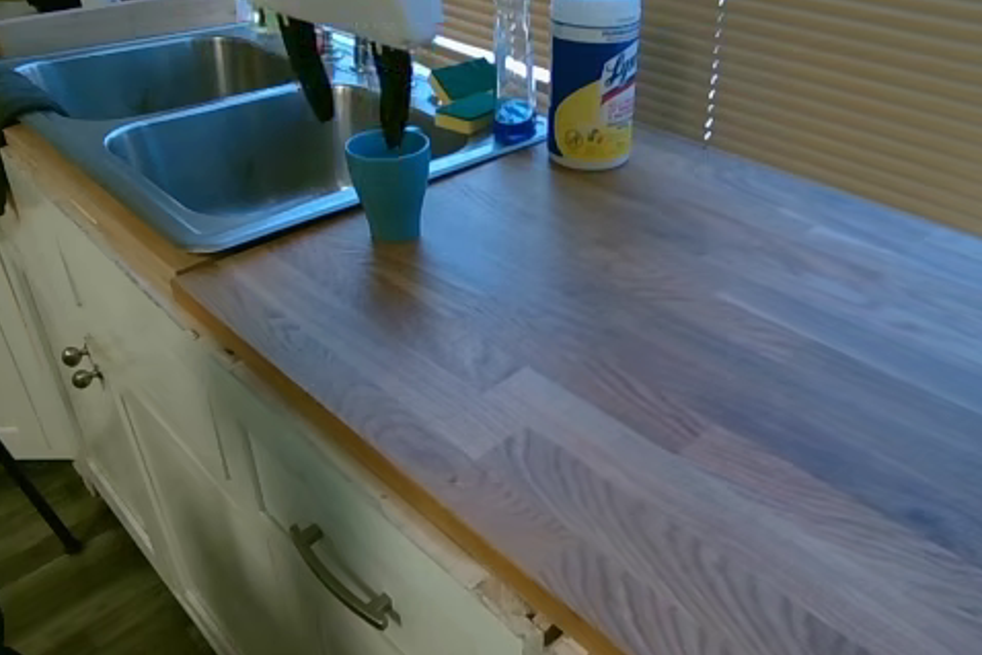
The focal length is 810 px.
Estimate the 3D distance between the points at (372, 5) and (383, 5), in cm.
1.1
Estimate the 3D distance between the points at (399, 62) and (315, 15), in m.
0.074
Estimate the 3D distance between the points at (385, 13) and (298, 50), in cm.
13.4
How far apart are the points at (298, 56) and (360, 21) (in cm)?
10.9
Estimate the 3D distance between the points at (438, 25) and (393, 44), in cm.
4.1
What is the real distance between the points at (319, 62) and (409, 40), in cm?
14.6
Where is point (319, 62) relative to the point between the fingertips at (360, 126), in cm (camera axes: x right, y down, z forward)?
-3.3, -5.2, -0.9
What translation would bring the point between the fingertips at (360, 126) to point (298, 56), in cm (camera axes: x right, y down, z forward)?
-4.8, -5.5, -1.7
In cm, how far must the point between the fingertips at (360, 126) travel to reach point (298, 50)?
7.8
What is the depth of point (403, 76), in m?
0.631
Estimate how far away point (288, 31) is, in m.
0.665
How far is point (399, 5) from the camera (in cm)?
55.1
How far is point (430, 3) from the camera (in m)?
0.568
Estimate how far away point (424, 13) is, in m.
0.566
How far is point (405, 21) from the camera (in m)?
0.558
